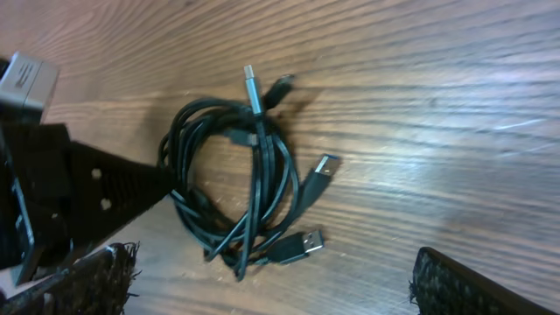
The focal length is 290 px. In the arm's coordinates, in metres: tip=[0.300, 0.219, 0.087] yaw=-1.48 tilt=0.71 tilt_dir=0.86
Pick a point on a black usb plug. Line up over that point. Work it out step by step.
Black usb plug: pixel (292, 248)
Where the gripper would land: (357, 219)
Gap right in the picture ≈ -0.043 m
Gap up in the picture ≈ -0.023 m
Picture right, in the arm's axes = (cos(yaw), sin(yaw)) = (cos(-1.48), sin(-1.48)) = (0.091, -0.996)
Picture up, in the arm's axes = (-sin(yaw), cos(yaw)) = (0.996, 0.091)
Move = gap right · picture right + gap up · picture up = -0.043 · (0.091, -0.996) + (-0.023) · (0.996, 0.091) = (-0.027, 0.041) m
Target = tip + move = (0.300, 0.219) + (-0.027, 0.041) = (0.273, 0.260) m
Distance to move = √((-0.027)² + 0.041²) = 0.049 m
Lined up to begin with (within 0.02 m)? 0.049 ≥ 0.02, so no
